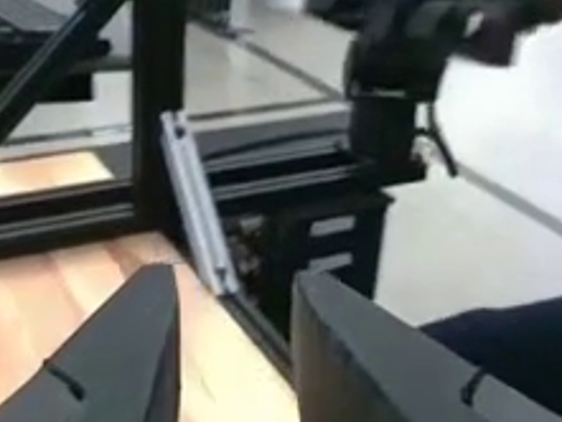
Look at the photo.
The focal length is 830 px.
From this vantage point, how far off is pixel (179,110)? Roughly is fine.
25 in
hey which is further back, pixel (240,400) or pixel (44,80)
Pixel (44,80)
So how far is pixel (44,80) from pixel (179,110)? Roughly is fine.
4 in
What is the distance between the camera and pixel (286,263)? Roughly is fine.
31 in
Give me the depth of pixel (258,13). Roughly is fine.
165 in
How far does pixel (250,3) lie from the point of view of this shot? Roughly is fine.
165 in
